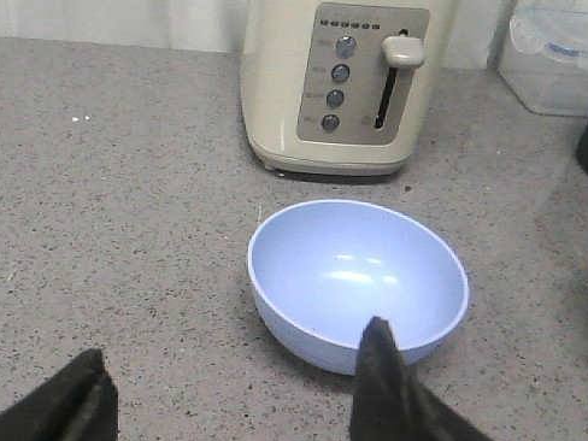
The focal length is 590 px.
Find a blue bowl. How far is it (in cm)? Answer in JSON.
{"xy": [333, 264], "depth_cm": 42.2}
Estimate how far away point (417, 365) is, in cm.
37.9
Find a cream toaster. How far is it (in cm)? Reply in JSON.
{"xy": [337, 75], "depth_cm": 44.9}
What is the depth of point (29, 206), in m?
0.467
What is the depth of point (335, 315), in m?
0.402
